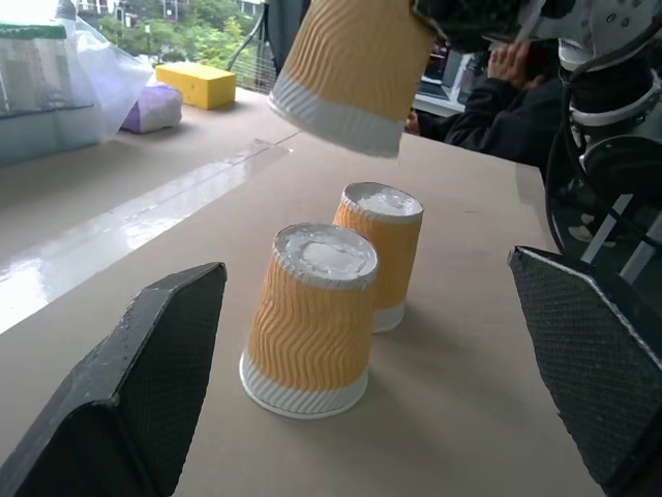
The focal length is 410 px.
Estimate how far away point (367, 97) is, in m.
0.199
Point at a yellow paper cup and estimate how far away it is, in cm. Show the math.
Pixel: (304, 359)
Opposite edges: (298, 417), (319, 225)
Size in pixels = √((319 - 298)² + (417 - 225)²) = 193 px
Physical size ≈ 10.0 cm
Distance = focal length · physical size / size in pixels = 410 · 10.0 / 193 = 21.2 cm
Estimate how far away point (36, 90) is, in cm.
38.9
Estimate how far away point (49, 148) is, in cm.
41.6
